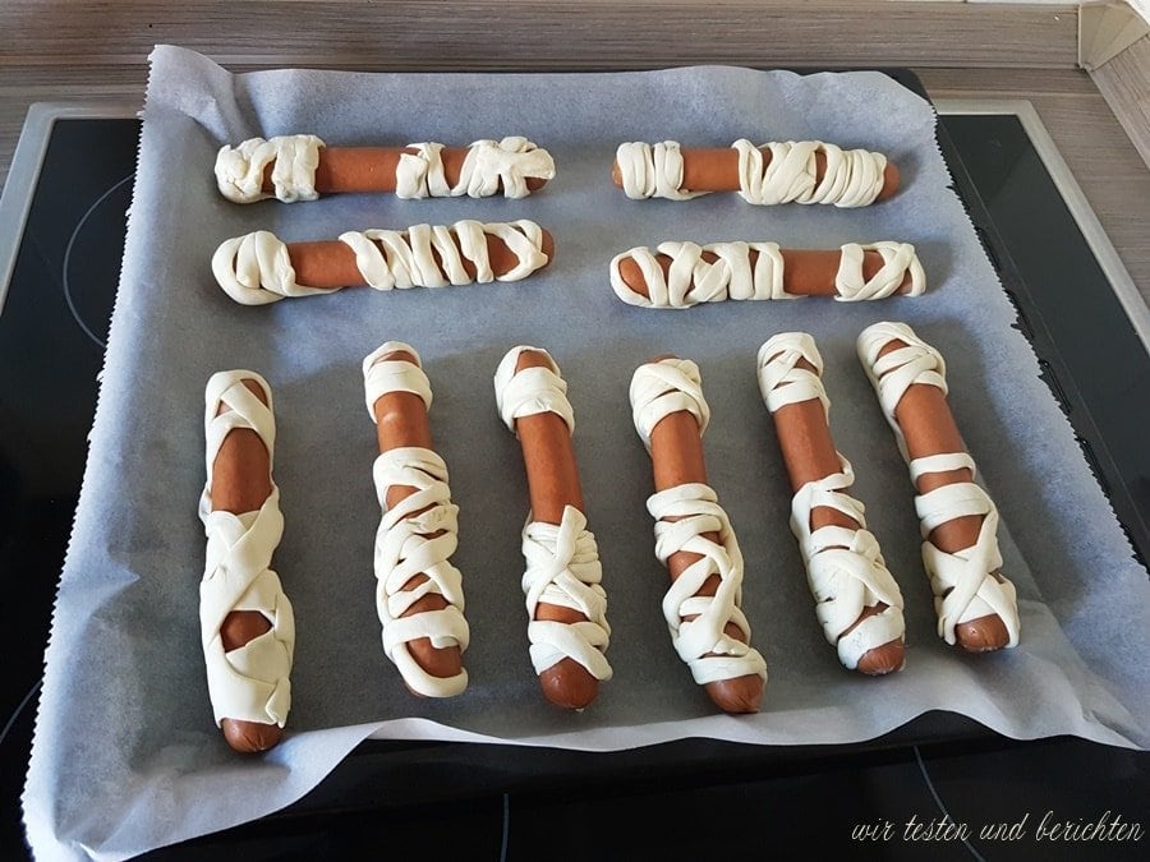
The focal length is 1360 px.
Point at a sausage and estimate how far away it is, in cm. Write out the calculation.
Position in the image: (243, 577)
Edges: (235, 374), (251, 750)
Apparent size = sqrt((251 - 235)^2 + (750 - 374)^2) = 376 px
True size ≈ 16.5 cm
Distance = focal length * true size / apparent size = 1360 * 16.5 / 376 = 59.7 cm
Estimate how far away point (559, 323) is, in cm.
72.7
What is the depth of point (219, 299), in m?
0.703
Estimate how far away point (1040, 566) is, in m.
0.669
